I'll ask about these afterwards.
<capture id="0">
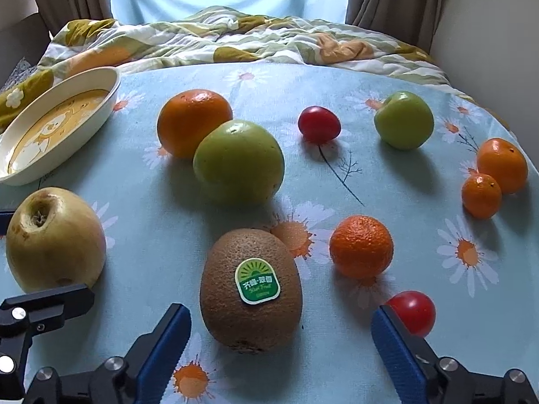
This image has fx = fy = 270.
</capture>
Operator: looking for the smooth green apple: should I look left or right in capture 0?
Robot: right
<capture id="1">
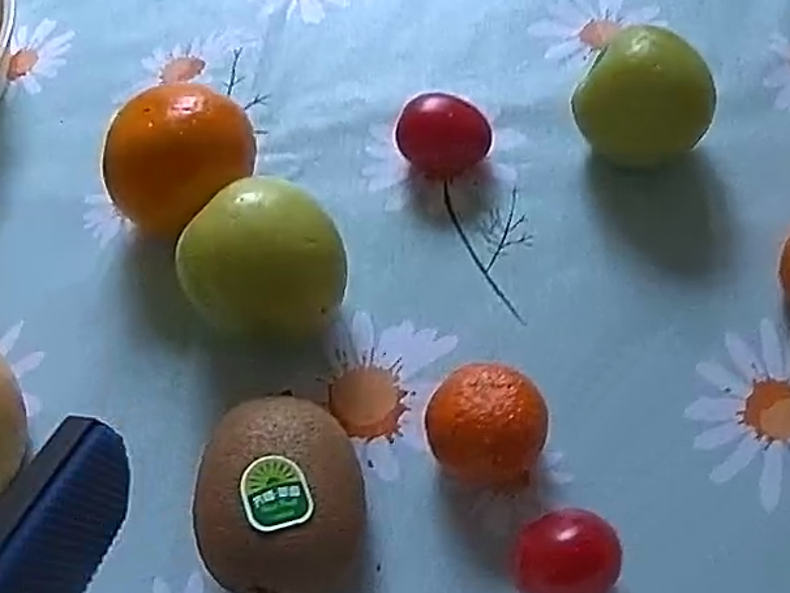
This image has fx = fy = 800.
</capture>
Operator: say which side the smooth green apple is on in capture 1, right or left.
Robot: left
